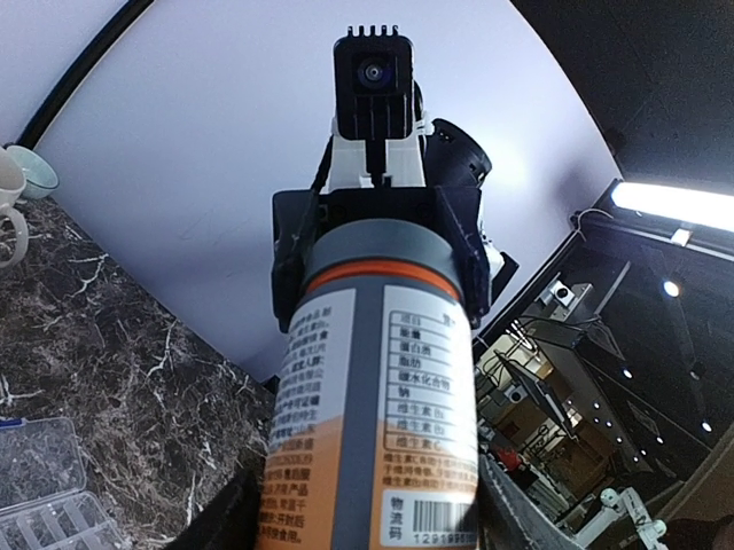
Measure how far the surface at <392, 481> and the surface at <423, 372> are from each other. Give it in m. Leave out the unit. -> 0.026
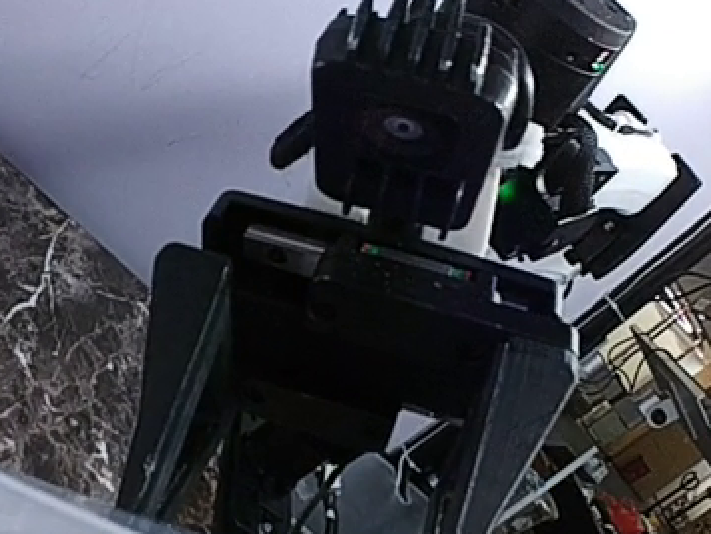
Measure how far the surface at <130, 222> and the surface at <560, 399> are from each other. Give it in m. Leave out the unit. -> 0.658
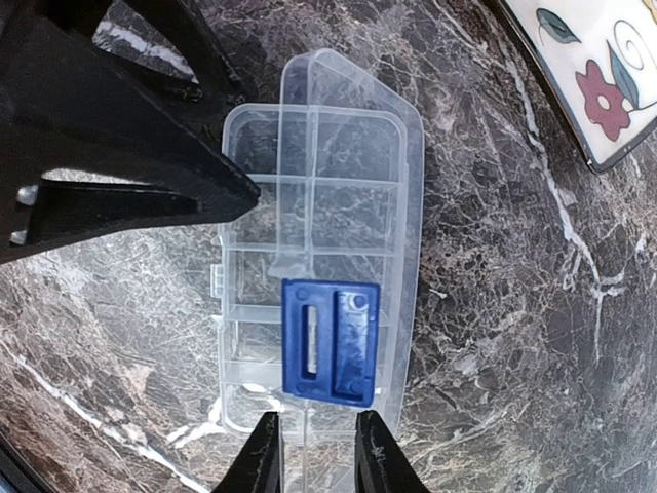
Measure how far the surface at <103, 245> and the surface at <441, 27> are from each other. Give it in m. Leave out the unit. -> 0.178
